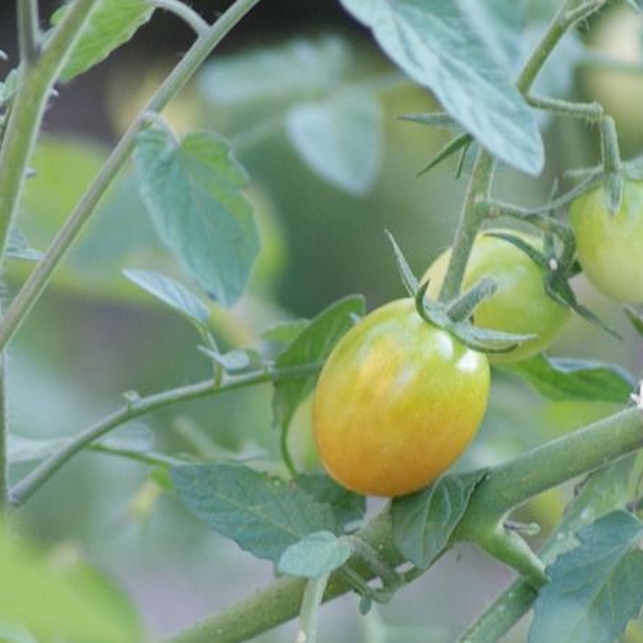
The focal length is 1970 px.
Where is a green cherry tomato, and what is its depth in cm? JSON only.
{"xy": [396, 402], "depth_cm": 32.3}
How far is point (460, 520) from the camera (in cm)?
33.4
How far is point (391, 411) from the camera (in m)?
0.323
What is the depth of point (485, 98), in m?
0.274
